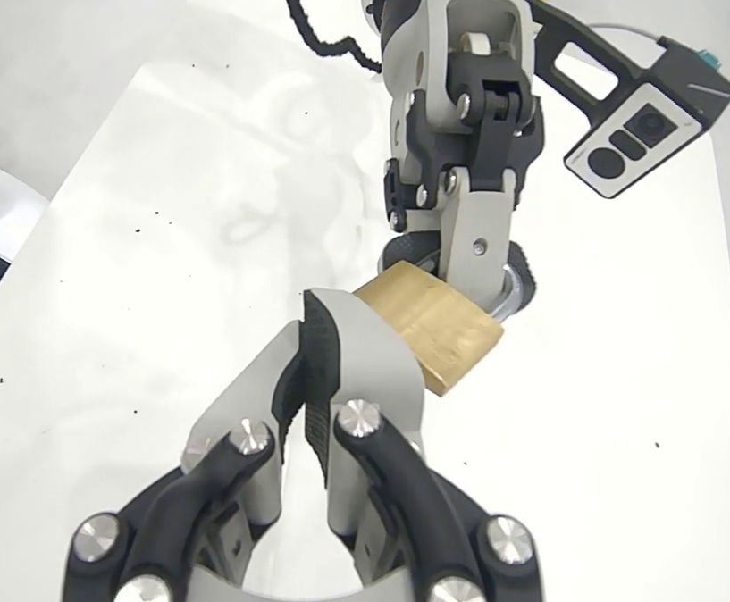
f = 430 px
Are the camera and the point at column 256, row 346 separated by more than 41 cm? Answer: Nope
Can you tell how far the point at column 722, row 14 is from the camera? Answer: About 258.7 cm
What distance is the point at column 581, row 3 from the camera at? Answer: About 215.6 cm
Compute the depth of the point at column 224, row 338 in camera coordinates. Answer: About 28.6 cm
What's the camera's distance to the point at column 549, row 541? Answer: About 29.5 cm
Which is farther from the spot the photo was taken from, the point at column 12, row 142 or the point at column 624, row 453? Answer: The point at column 12, row 142
